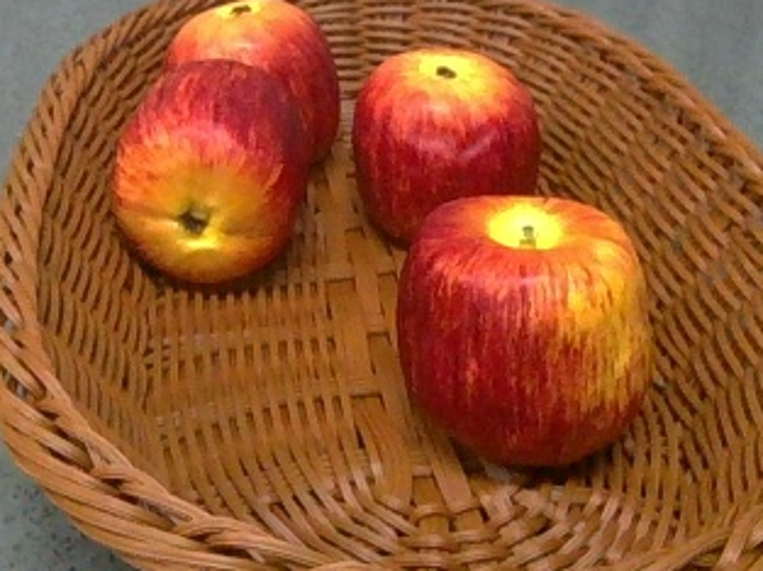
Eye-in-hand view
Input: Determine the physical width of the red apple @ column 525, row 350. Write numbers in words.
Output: Six centimetres.
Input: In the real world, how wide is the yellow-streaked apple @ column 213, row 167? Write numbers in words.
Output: Six centimetres.
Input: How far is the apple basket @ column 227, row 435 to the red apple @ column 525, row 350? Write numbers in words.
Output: Nine centimetres.
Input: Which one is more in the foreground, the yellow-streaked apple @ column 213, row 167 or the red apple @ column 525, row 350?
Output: The red apple.
